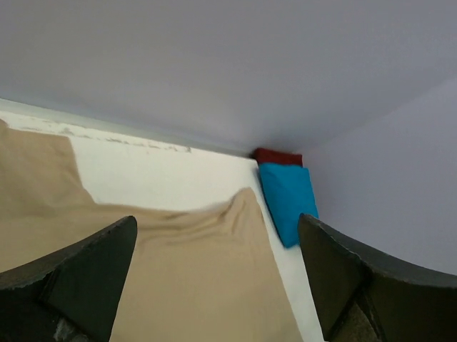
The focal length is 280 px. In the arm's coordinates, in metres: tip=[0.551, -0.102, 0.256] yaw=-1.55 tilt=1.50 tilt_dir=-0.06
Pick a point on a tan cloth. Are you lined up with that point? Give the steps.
Tan cloth: at (201, 286)
Spot straight below the gripper: (41, 292)
Gap right in the image ≈ 0.220 m
Gap up in the image ≈ 0.046 m
Image right, in the arm's axes = (cos(yaw), sin(yaw)) = (cos(-1.55), sin(-1.55)) = (0.021, -1.000)
Image up, in the arm's axes = (-sin(yaw), cos(yaw)) = (1.000, 0.021)
Move = gap right × image right + gap up × image up = 0.220 × (0.021, -1.000) + 0.046 × (1.000, 0.021) = (0.051, -0.219) m
Target = tip + move = (0.551, -0.102) + (0.051, -0.219) = (0.602, -0.321) m
Distance to move = √(0.051² + (-0.219)²) = 0.225 m
Lined up (within 0.02 m)? 0.225 ≥ 0.02, so no
